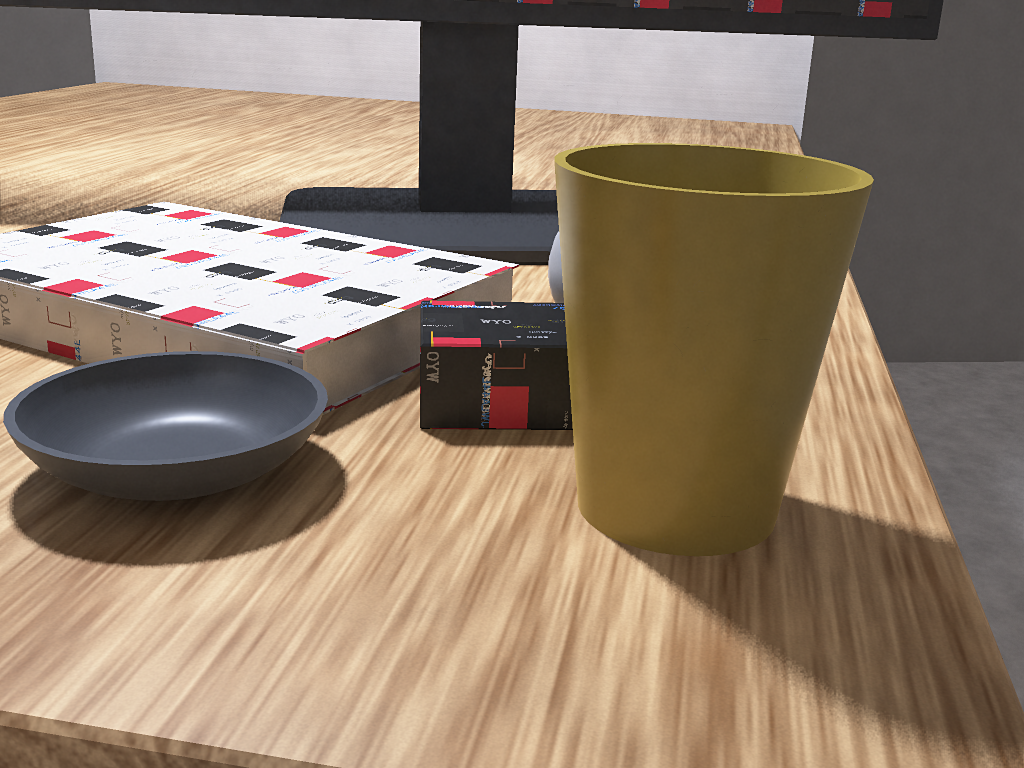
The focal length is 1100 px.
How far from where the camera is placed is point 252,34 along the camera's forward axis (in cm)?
133.1

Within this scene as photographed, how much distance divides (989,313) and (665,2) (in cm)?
258.5

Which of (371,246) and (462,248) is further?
(462,248)

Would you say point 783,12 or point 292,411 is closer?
point 292,411

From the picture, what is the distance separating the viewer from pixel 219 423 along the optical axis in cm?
35.7

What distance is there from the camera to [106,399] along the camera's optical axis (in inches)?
13.88

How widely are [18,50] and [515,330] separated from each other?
7.833ft

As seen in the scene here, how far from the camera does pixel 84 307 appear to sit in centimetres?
41.0

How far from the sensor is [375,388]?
40.5 cm

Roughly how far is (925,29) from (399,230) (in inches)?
13.30

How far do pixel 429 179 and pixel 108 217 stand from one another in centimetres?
19.3

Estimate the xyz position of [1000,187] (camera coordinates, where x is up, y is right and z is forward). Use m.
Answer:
(0.502, 1.248, 2.805)

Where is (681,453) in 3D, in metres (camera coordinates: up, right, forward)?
(-0.018, 0.044, 0.282)

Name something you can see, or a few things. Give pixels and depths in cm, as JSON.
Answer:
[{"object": "bowl", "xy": [166, 422], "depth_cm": 35.6}, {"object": "monitor", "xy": [485, 101], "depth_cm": 64.4}]

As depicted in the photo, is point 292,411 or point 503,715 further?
point 292,411

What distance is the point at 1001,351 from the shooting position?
2.972 meters

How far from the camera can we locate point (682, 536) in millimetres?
294

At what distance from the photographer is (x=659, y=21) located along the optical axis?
0.633 metres
